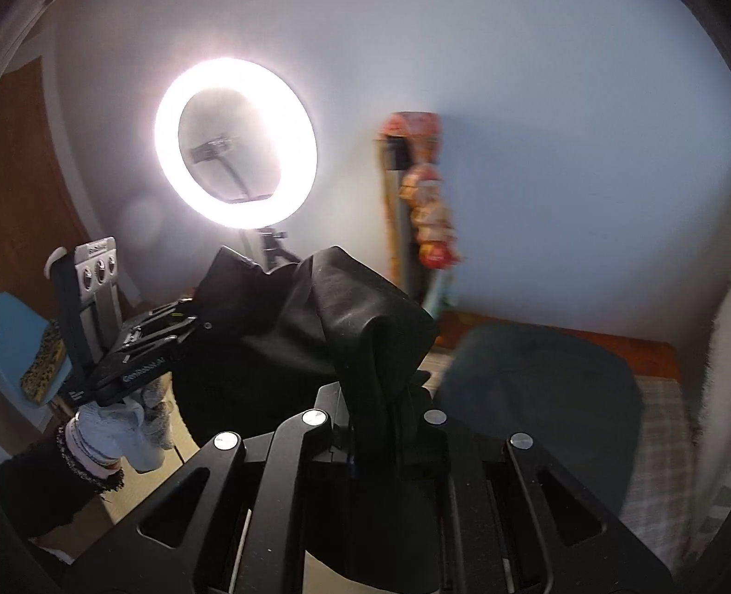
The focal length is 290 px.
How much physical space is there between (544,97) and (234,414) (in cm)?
40.3

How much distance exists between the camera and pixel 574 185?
0.250m

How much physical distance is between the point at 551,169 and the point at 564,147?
32 millimetres

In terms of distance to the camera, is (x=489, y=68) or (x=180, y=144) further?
(x=180, y=144)

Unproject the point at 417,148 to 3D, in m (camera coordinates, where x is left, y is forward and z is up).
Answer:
(-0.055, 0.275, 0.157)

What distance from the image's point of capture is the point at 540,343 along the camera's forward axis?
30.9 cm

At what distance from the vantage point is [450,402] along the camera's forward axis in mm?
276

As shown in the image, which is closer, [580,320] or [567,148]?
[567,148]

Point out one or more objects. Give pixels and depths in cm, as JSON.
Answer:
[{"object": "dark cushion", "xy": [543, 396], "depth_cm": 25.1}]

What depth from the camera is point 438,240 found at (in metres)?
0.318

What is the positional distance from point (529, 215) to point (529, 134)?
0.332 feet

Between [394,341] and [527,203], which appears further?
[527,203]

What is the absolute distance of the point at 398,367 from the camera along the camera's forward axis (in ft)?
0.308

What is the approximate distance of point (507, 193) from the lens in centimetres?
30.0

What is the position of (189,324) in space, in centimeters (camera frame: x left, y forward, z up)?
(12.7, 18.2, -2.0)

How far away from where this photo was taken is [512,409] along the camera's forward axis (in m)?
0.253

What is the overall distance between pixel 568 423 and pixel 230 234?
0.680 meters

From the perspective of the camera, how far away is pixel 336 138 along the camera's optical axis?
0.344 m
